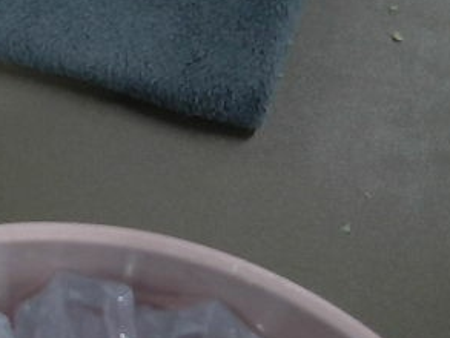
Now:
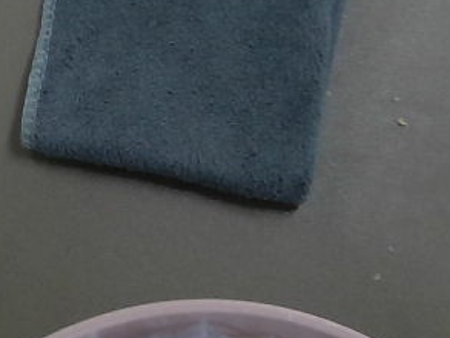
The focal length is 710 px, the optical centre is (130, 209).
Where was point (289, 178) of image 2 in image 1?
[240, 92]
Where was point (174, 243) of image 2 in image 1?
[92, 166]
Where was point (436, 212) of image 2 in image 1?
[432, 153]
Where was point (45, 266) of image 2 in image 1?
out of view
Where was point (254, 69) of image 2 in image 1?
out of view
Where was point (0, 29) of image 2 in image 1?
out of view
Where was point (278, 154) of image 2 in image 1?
[229, 60]
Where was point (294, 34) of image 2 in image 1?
out of view
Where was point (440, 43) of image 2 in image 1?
out of view
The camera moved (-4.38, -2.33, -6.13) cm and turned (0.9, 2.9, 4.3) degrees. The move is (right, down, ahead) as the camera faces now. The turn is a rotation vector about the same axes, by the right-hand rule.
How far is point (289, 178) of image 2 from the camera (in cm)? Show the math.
Match in image 1: (240, 92)
Lens distortion: small
Without the rotation = (240, 92) rotated by (-0.9, -2.9, -4.3) degrees = (195, 98)
Shift in x = 195 - 289 = -94 px
Pixels from centre = 195 - 130 = 65 px
Depth = (focal length * move right - pixels from centre * move ahead) / shift = (710 * (-4.38) - 65 * (-6.13)) / (-94) = (-3109.8 - (-398.45)) / (-94) = -2711.35 / (-94) = 28.8 cm
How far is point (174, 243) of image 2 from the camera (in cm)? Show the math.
Match in image 1: (92, 166)
Lens distortion: small
Without the rotation = (92, 166) rotated by (-0.9, -2.9, -4.3) degrees = (53, 181)
Shift in x = 53 - 174 = -121 px
Pixels from centre = 53 - 130 = -77 px
Depth = (focal length * move right - pixels from centre * move ahead) / shift = (710 * (-4.38) - (-77) * (-6.13)) / (-121) = (-3109.8 - 472.01) / (-121) = -3581.81 / (-121) = 29.6 cm
